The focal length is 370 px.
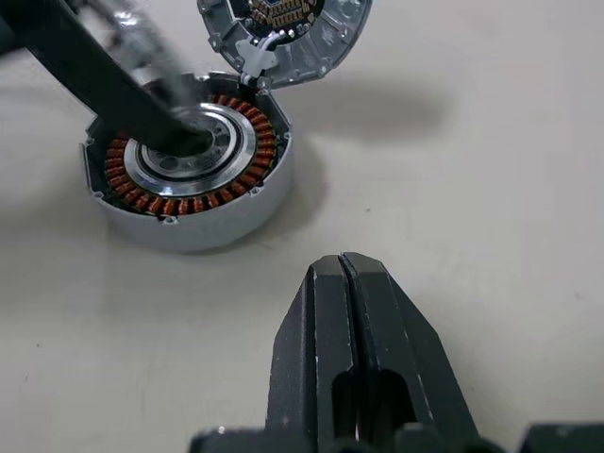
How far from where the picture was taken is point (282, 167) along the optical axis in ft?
0.48

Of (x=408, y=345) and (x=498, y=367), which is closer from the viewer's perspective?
(x=408, y=345)

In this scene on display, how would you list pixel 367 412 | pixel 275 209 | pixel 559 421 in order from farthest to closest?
pixel 275 209, pixel 559 421, pixel 367 412

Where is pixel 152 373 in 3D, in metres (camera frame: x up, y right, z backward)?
(-0.049, -0.048, -0.122)

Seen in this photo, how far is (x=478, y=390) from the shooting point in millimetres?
114

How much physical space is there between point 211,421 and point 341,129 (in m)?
0.13

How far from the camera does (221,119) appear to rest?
152 millimetres

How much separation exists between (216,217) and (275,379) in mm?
80

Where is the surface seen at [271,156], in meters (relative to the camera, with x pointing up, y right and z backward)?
(0.028, -0.011, -0.147)

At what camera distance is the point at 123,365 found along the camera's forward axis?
0.407 ft

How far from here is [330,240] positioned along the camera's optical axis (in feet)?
0.49

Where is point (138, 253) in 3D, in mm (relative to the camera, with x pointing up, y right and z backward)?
(-11, -64, -149)

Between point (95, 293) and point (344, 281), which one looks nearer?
point (344, 281)

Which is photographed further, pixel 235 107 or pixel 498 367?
pixel 235 107

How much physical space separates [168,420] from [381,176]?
0.12 metres

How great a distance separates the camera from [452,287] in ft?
0.44

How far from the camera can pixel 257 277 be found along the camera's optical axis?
0.466ft

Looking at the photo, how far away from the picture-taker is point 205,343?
128 mm

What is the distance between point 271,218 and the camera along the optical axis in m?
0.16

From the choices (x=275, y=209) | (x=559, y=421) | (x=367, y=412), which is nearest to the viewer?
(x=367, y=412)

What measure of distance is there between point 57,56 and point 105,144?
0.06 m

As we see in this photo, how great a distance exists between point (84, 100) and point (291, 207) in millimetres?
83

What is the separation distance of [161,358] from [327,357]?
85 mm
